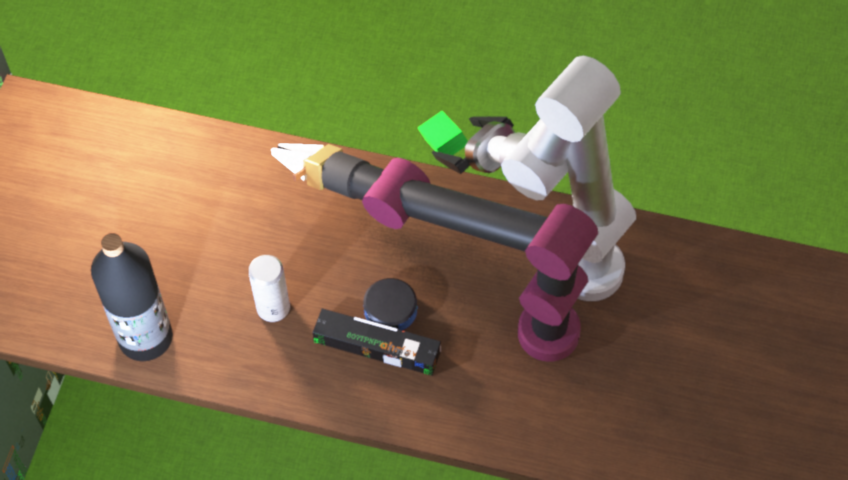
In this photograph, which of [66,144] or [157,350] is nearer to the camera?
[157,350]

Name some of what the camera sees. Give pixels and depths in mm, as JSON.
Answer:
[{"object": "block", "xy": [443, 134], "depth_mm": 2706}, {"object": "box", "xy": [377, 341], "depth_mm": 2639}]

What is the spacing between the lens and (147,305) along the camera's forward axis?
8.292 feet

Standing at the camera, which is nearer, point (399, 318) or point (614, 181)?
point (399, 318)

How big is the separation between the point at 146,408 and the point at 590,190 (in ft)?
4.657

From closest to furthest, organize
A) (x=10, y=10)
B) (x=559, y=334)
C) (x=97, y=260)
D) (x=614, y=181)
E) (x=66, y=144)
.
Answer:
(x=97, y=260)
(x=559, y=334)
(x=66, y=144)
(x=614, y=181)
(x=10, y=10)

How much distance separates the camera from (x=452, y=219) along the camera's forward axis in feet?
8.184

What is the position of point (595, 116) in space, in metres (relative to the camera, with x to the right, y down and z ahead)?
(0.237, -0.171, 2.337)

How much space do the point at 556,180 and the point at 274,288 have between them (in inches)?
18.62

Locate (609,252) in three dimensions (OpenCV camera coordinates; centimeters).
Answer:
(28.8, 1.9, 262.9)

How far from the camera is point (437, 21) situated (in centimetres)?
402.5

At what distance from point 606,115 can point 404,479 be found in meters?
0.997

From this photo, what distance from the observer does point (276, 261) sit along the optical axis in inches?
102.36

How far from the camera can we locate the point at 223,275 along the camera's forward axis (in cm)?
274.1

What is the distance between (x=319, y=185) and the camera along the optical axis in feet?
8.685

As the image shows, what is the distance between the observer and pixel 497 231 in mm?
2446

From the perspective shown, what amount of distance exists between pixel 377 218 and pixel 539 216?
0.965ft

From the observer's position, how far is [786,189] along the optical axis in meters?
3.791
